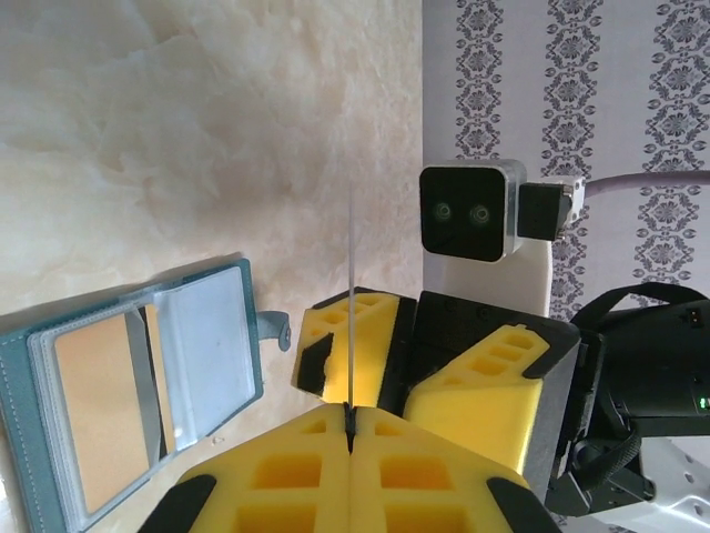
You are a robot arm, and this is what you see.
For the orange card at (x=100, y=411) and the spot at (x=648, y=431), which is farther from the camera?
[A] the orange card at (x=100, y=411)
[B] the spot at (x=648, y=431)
[B] the spot at (x=648, y=431)
